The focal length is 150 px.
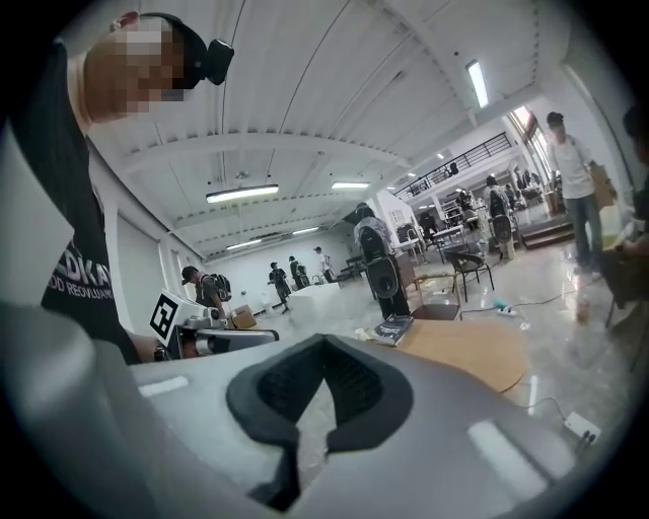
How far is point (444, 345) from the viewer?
24.87 inches

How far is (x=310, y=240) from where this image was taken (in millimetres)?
5186

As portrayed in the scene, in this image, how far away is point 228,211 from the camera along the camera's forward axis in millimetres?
3036

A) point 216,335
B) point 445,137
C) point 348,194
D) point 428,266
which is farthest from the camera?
point 348,194

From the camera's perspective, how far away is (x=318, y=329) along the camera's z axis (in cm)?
268.9

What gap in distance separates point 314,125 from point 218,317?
8.221 ft

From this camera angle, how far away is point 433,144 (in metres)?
2.79

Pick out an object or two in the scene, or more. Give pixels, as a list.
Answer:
- table (466, 354)

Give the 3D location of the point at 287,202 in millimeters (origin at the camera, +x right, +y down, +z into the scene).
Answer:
(-997, -1458, 3796)

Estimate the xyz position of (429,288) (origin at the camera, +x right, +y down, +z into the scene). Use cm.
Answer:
(186.8, 54.8, 242.5)

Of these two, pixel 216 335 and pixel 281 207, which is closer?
pixel 216 335

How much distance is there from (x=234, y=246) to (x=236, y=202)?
2.04 meters

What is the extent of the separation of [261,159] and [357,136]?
5.491 ft

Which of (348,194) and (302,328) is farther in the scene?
(348,194)

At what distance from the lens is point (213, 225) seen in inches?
132.20

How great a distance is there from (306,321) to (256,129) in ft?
11.90

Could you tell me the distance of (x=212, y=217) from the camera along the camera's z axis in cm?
285.9

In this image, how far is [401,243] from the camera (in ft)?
15.31
